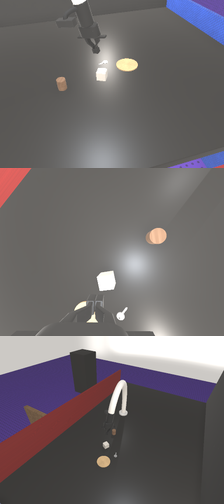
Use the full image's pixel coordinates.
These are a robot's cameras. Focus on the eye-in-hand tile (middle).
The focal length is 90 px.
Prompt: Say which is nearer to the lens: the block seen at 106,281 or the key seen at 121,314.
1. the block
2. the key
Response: 1

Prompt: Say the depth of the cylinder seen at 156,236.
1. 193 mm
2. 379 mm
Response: 1

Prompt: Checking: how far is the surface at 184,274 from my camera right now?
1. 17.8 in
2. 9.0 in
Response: 2

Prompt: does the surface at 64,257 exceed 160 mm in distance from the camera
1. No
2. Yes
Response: 2

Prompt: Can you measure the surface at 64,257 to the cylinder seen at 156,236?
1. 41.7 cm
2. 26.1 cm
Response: 2

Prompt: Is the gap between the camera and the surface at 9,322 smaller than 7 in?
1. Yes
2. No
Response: 2

